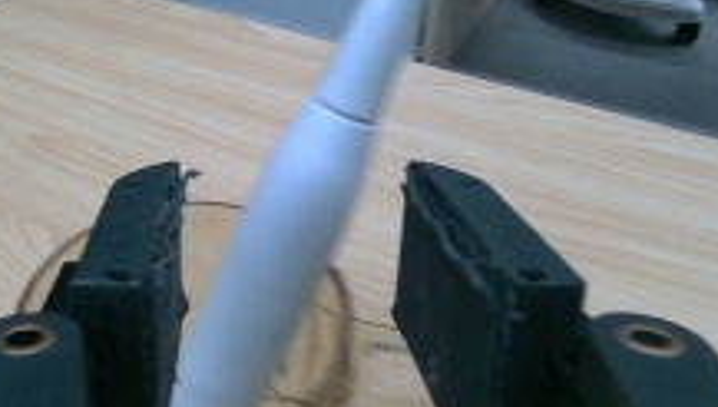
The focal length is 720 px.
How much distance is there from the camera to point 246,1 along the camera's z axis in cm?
158.0

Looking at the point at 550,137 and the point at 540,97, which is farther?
the point at 540,97

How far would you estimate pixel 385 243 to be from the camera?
13.08 inches

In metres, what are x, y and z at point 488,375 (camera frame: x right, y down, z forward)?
(0.013, 0.018, 0.078)

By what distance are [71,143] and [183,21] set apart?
157 millimetres

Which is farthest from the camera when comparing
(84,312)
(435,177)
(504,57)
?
(504,57)

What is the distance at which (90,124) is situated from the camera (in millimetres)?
388

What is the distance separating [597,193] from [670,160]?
5.4 cm

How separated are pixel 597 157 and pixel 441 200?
0.323 meters

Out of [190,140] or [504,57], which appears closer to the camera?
[190,140]

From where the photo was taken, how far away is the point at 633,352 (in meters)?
0.071

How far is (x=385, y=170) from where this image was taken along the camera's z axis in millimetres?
374

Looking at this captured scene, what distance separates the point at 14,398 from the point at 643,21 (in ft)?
6.556

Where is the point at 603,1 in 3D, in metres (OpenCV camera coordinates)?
(0.561, -0.473, 1.780)

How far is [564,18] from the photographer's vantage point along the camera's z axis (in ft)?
6.153

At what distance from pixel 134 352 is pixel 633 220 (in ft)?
1.061

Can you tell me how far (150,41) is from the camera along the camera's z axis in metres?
0.469

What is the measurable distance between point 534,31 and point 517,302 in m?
1.836

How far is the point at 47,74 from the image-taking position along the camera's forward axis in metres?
0.424

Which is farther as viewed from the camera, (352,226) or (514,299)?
(352,226)

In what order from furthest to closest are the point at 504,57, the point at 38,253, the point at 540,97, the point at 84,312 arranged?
the point at 504,57 → the point at 540,97 → the point at 38,253 → the point at 84,312

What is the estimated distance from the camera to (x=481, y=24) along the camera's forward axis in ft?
5.977

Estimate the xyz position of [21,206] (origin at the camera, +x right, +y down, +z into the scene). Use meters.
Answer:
(-0.164, 0.002, 0.330)
